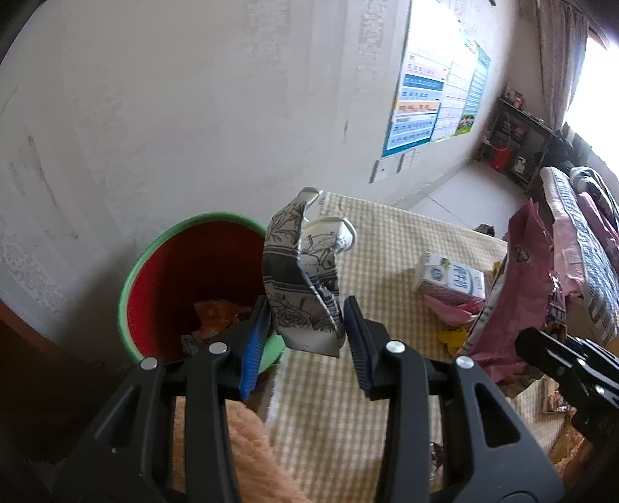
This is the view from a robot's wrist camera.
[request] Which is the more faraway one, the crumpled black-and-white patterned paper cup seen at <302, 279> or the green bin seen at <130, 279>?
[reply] green bin
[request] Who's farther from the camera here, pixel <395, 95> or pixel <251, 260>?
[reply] pixel <395, 95>
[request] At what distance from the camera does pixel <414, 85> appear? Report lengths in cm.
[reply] 56.1
